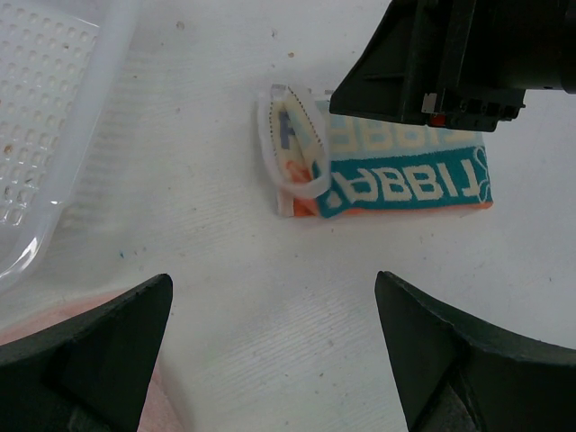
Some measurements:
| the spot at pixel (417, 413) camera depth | 0.10m |
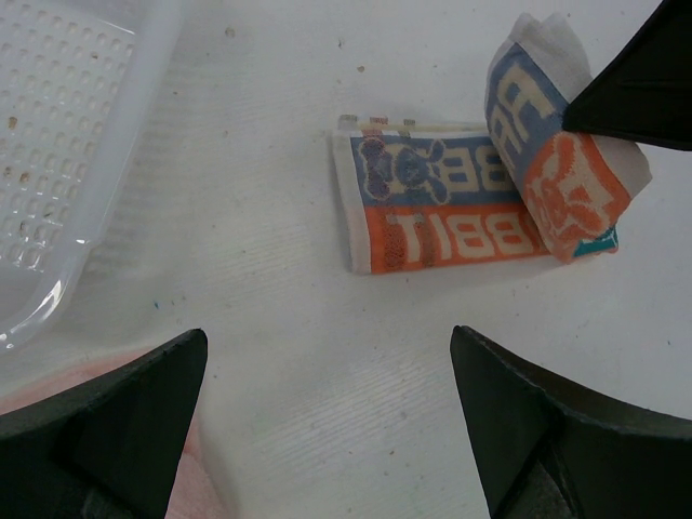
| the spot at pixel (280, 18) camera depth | 0.34m |
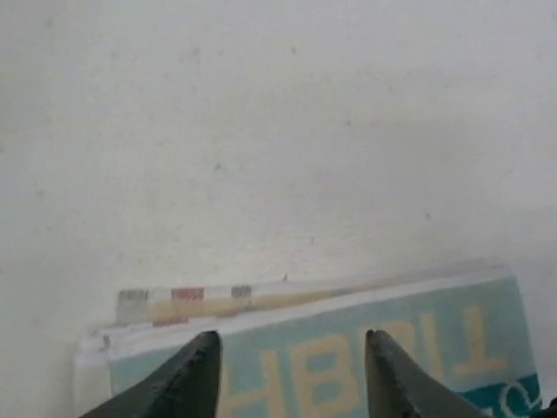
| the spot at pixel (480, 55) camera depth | 0.38m |
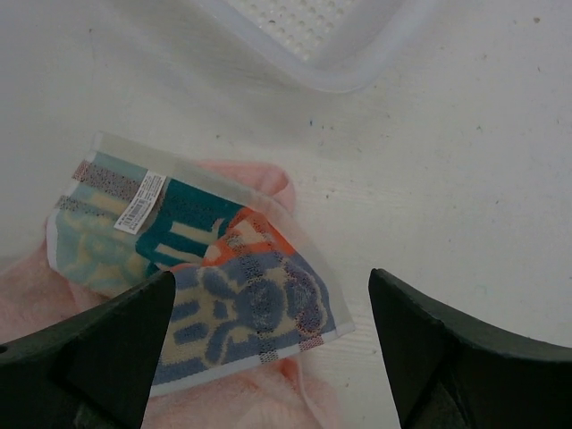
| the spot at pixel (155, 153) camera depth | 0.26m |
